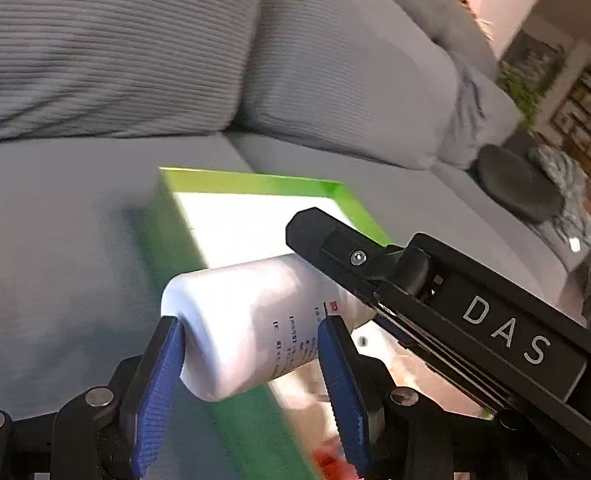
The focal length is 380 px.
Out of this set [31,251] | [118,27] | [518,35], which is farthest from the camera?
[518,35]

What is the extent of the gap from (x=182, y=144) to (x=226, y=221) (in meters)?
0.157

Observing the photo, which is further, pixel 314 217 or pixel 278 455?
pixel 278 455

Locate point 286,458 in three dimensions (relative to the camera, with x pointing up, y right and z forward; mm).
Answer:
(-112, -2, 170)

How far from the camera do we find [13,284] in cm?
20.8

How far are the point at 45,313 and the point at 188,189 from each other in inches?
5.72

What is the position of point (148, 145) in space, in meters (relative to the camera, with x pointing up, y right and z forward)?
(0.110, -0.170, 0.403)

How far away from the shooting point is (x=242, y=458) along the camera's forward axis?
0.655ft

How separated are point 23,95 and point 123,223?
166 mm

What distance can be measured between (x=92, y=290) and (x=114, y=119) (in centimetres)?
21.4

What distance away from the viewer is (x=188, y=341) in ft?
0.366

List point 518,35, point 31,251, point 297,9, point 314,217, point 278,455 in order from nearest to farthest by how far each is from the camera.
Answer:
1. point 314,217
2. point 278,455
3. point 31,251
4. point 297,9
5. point 518,35

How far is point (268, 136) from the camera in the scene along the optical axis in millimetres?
579

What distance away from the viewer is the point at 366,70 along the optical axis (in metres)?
0.596

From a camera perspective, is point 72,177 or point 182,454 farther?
point 72,177

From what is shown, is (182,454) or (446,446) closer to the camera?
(446,446)

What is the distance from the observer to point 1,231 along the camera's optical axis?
229 mm

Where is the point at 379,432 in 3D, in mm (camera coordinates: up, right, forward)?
(-41, 19, 71)

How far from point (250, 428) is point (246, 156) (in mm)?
396

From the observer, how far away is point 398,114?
0.720m

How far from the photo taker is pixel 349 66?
56.5 cm

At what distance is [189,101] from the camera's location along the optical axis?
415mm

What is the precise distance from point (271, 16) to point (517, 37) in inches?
173.86
